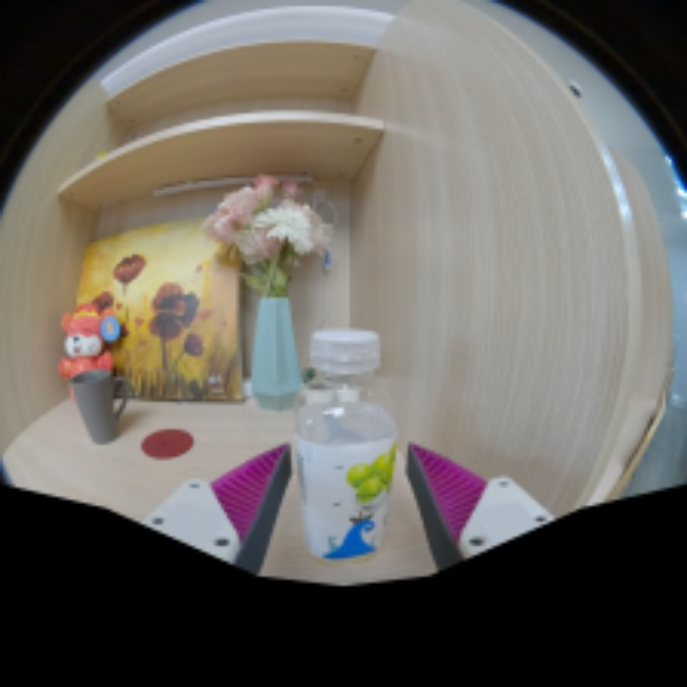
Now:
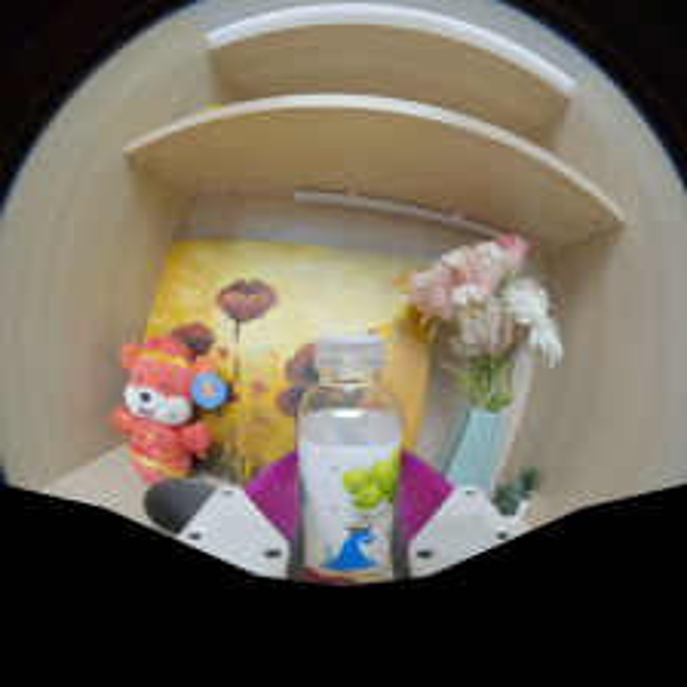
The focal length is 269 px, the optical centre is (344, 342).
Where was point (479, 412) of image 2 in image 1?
[265, 299]
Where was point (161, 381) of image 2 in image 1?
[84, 327]
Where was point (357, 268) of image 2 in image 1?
[190, 229]
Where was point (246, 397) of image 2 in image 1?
[133, 330]
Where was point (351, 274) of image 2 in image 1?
[187, 234]
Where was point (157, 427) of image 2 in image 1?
[84, 360]
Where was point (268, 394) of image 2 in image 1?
[144, 323]
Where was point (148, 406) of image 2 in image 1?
[78, 344]
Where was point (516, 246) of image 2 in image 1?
[264, 183]
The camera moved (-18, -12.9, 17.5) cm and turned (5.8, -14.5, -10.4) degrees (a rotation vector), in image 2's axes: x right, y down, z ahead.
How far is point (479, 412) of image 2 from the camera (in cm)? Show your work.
In image 1: (265, 299)
Lens distortion: too large to triangulate
Depth by eye ≈ 29.8 cm
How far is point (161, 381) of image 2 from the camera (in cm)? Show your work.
In image 1: (84, 327)
Lens distortion: too large to triangulate
Depth by eye ≈ 29.4 cm
